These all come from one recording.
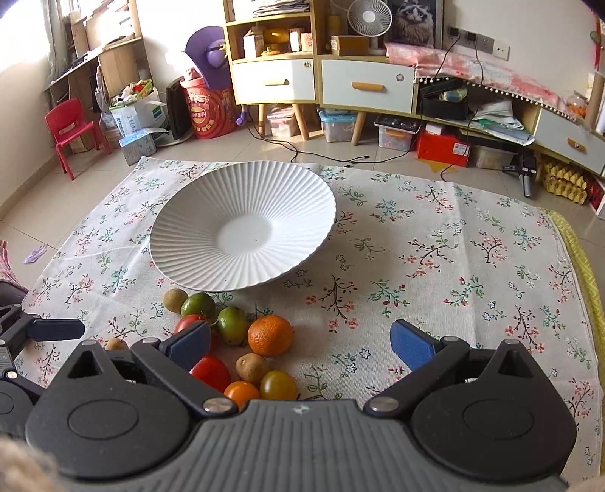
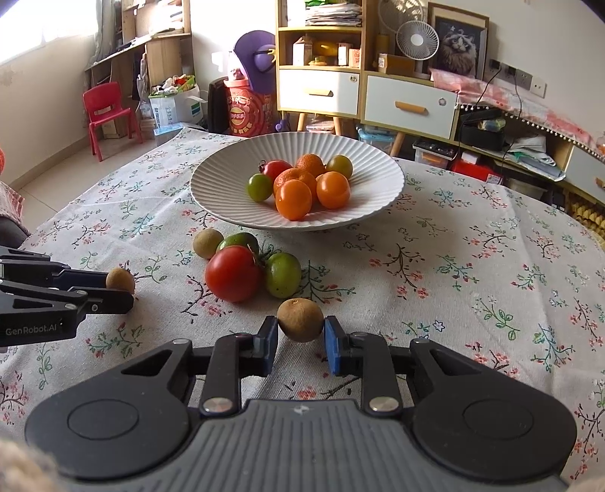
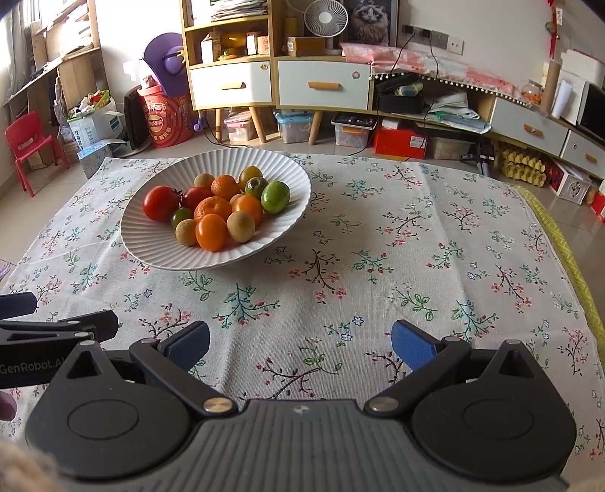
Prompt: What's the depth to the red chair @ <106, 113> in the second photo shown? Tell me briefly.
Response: Close to 57.5 inches.

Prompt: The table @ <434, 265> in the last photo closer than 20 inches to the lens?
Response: Yes.

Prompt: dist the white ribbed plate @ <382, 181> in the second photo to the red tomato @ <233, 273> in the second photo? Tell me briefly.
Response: Around 6.7 inches, point to point.

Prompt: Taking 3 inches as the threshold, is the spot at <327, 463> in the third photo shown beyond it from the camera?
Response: No.

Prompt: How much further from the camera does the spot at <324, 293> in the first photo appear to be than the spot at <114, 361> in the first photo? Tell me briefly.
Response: 8.0 inches.

